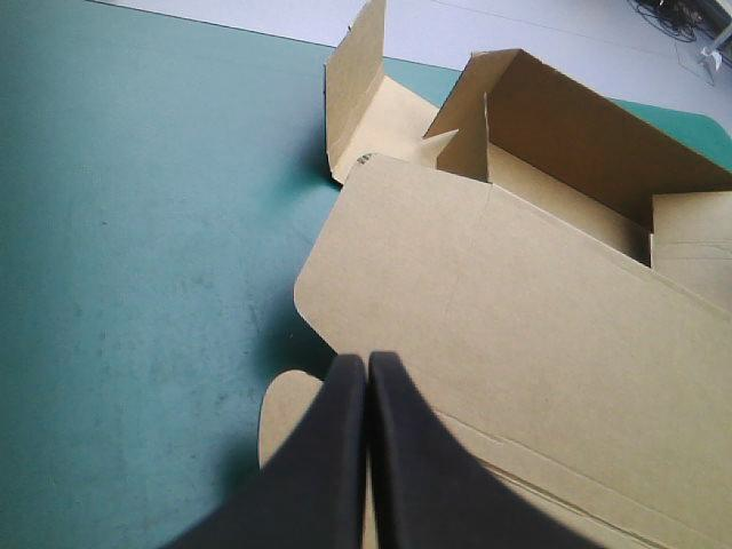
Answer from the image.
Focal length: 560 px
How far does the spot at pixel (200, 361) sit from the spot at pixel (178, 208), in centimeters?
Roughly 11.7 cm in a straight line.

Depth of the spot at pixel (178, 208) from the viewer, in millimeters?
Roughly 405 mm from the viewpoint.

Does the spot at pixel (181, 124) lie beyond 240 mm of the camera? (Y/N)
Y

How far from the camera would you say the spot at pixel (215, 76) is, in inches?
19.6 in, roughly.

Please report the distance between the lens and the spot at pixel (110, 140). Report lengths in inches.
It's 16.3 in away.

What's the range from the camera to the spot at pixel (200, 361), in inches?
Somewhere near 13.8 in.

